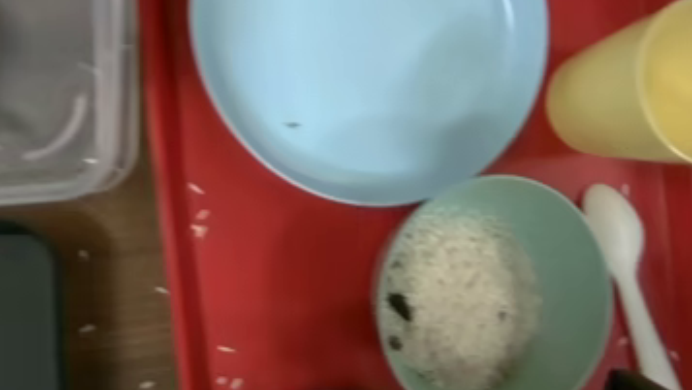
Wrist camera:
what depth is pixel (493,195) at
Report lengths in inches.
12.4 in
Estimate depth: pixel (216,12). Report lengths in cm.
30.4 cm
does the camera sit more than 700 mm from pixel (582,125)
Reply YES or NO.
NO
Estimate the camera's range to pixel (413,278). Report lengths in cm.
32.6 cm
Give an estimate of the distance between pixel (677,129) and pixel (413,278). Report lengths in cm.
14.8 cm
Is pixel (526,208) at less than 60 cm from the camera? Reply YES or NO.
YES
